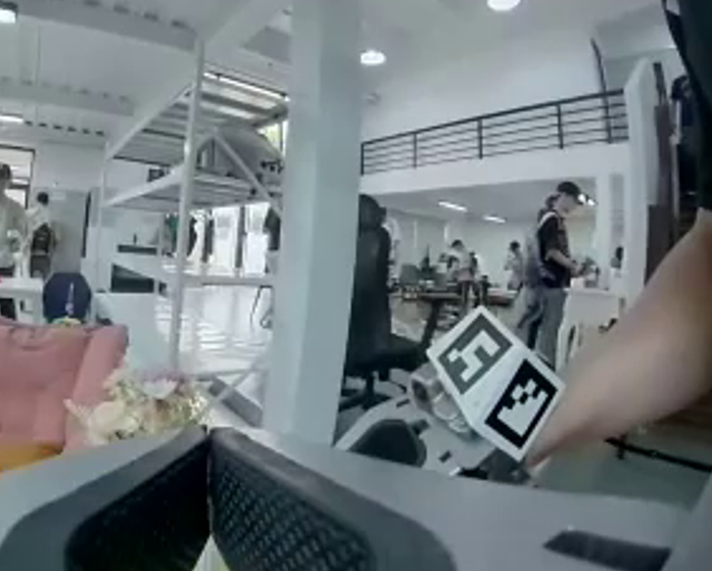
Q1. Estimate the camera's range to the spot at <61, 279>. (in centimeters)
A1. 249 centimetres

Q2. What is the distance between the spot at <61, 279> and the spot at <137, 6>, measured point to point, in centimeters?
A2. 232 centimetres

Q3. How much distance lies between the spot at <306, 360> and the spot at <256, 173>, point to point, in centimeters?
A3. 83 centimetres

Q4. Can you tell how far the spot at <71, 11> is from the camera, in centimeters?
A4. 176 centimetres

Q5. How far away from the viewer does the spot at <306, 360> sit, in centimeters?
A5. 155 centimetres

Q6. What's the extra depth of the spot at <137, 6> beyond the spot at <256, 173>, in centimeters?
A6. 43 centimetres

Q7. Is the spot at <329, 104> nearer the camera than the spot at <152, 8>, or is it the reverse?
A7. The spot at <329, 104>

